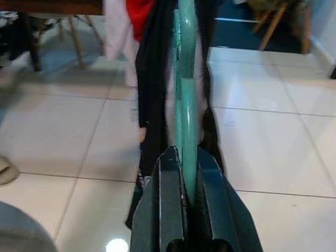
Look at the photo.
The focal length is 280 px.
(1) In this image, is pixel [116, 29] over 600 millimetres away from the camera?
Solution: Yes
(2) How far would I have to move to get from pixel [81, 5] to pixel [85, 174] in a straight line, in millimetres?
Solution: 672 millimetres
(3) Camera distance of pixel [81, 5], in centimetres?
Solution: 88.2 centimetres
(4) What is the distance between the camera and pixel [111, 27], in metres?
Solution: 0.848 metres
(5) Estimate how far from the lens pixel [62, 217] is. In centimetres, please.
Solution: 101.2 centimetres
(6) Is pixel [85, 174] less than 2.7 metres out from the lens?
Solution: Yes
